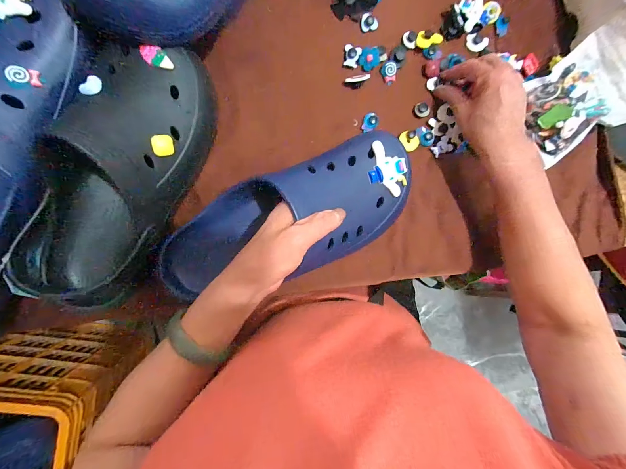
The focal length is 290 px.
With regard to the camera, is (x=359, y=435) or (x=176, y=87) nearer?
(x=359, y=435)

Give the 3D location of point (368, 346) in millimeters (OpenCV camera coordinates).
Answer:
(49, 98, 254)

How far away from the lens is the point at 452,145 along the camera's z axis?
362 millimetres

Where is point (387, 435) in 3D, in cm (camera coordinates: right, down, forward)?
(4.5, 12.1, 17.6)

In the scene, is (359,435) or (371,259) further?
(371,259)

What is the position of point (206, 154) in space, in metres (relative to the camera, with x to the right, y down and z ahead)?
(-0.117, -0.088, 0.319)

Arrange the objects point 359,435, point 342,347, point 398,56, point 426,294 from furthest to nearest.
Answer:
point 426,294
point 398,56
point 342,347
point 359,435

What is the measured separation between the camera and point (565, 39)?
1.264 feet

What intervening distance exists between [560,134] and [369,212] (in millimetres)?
266

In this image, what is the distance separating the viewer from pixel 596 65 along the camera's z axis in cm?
34.2

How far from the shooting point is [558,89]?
0.352m

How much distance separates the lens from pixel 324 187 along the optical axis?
0.278m

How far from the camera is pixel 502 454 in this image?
0.553 ft

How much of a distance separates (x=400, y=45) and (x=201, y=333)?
1.294ft

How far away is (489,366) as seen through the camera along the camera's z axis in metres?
1.046

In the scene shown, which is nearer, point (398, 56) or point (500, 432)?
point (500, 432)

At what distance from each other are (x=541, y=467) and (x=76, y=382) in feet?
2.579

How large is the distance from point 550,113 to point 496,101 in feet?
0.399

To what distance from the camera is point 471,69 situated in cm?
32.4

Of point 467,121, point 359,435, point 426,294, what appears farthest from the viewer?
point 426,294

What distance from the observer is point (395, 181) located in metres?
0.297

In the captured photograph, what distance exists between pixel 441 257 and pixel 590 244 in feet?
0.668
